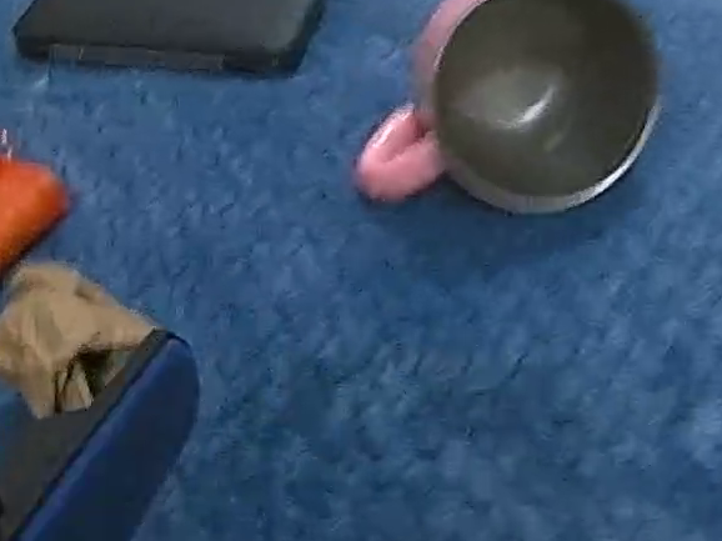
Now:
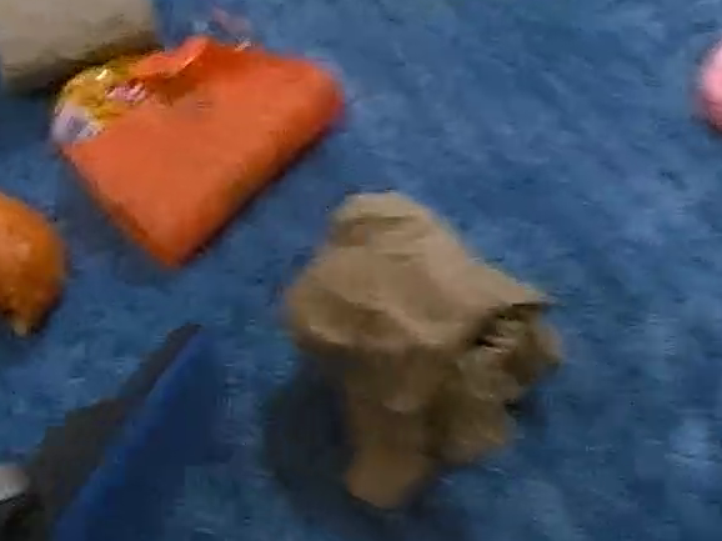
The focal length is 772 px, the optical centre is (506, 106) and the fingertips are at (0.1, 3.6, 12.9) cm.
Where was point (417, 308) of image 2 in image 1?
[43, 341]
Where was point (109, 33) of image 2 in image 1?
out of view
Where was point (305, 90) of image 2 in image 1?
[37, 189]
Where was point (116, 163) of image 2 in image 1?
out of view
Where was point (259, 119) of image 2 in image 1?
[4, 213]
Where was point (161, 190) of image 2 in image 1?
out of view
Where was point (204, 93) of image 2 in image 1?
out of view
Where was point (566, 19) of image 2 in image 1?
[266, 110]
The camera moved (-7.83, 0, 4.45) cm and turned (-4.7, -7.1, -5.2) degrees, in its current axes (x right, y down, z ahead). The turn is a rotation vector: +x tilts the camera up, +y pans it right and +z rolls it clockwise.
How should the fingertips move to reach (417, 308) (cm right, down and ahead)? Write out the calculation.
In image 1: (43, 341)
Lens distortion: too large to triangulate
Estimated depth ≈ 12.5 cm
Right of the camera = (x - centre x) · depth / focal length = (417 - 506) · 12.5 / 772 = -1.4 cm
Down from the camera = (y - centre y) · depth / focal length = (308 - 106) · 12.5 / 772 = 3.3 cm
From the fingertips = (right, down, depth) - fingertips = (-1.4, 3.3, 12.5) - (0.1, 3.6, 12.9) = (-1.5, -0.3, -0.4) cm
Between the fingers? yes
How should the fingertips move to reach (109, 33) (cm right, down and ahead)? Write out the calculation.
In image 1: out of view, so can't triangulate
Estimated depth ≈ 21.6 cm
Right of the camera ≈ -12.3 cm
Down from the camera ≈ -2.3 cm
From the fingertips = (right, down, depth) - fingertips = (-12.3, -2.3, 21.6) - (0.1, 3.6, 12.9) = (-12.4, -5.9, 8.7) cm
Between the fingers? no
